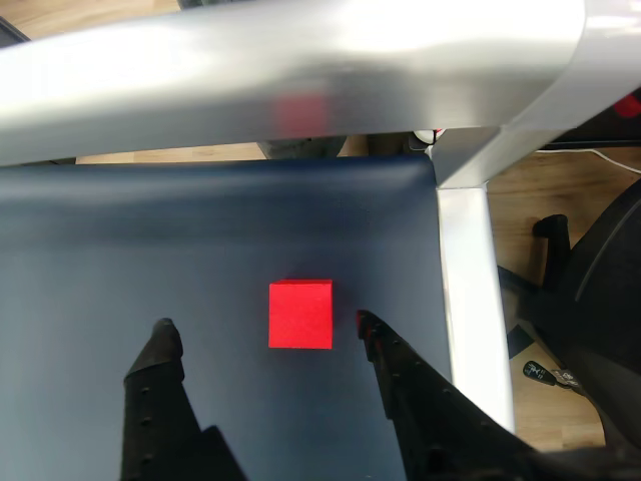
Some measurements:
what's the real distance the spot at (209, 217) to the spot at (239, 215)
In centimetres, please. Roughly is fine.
2 centimetres.
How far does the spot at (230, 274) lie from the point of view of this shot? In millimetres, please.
186 millimetres.
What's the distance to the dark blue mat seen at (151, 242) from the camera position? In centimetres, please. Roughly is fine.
19 centimetres.
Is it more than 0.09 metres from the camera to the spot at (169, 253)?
Yes.
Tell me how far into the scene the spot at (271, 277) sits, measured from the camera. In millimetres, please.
183 millimetres.
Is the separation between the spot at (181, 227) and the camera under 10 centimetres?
No.
